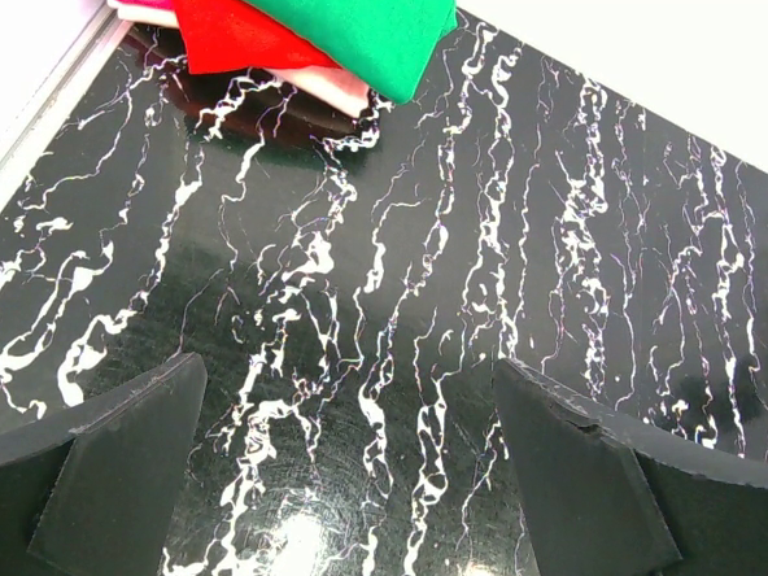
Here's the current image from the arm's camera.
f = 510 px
Query: To center the gripper on the red cloth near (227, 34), go left or right?
Result: The answer is left.
Query: Distance the end effector must still advance to draw even with the red cloth?
Result: That'd be 37.0 cm.
